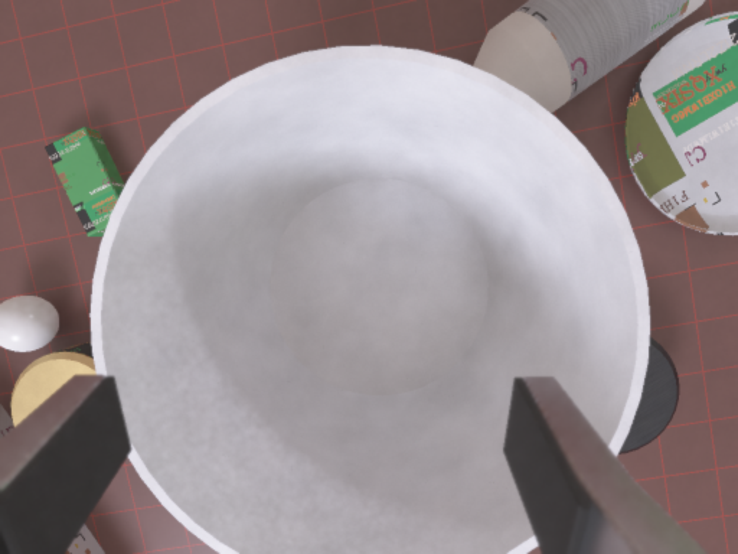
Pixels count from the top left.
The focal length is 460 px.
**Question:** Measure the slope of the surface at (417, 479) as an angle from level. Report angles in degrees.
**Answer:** 83°

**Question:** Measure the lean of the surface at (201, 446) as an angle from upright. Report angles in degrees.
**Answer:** 2°

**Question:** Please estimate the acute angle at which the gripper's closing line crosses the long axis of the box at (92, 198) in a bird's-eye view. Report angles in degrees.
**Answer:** 65°

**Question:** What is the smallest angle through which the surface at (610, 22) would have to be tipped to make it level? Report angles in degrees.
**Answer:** 20°

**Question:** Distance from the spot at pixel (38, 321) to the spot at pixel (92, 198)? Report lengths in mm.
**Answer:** 92 millimeters

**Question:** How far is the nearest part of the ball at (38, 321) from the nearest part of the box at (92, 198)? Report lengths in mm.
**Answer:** 58 millimeters

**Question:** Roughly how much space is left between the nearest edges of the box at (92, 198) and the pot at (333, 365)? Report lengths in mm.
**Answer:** 92 millimeters

